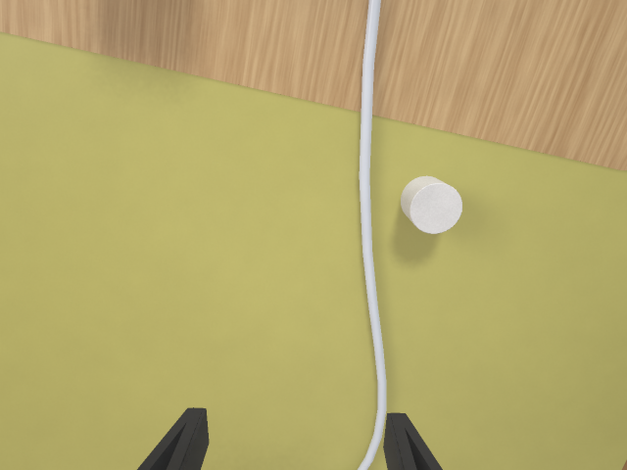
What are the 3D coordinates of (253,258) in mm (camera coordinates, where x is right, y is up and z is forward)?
(-32, -12, 202)

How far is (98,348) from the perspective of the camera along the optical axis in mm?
220

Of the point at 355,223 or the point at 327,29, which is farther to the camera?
the point at 355,223

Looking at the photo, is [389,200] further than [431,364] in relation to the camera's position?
No

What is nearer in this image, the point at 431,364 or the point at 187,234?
the point at 187,234

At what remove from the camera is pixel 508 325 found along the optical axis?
8.47 inches

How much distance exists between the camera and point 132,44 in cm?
16.9

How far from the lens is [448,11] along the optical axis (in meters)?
0.165

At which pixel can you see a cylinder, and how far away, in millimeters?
(431,205), 172 millimeters

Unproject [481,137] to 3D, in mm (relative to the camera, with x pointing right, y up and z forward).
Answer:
(82, 47, 182)

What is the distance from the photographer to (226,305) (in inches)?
8.31

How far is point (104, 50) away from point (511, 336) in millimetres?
258

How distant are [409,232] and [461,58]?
0.280ft

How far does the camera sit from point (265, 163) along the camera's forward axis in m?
0.186

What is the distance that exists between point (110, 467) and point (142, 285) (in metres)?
0.139

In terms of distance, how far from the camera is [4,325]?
0.215m

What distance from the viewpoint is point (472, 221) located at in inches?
7.70

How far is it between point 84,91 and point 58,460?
23.6 centimetres
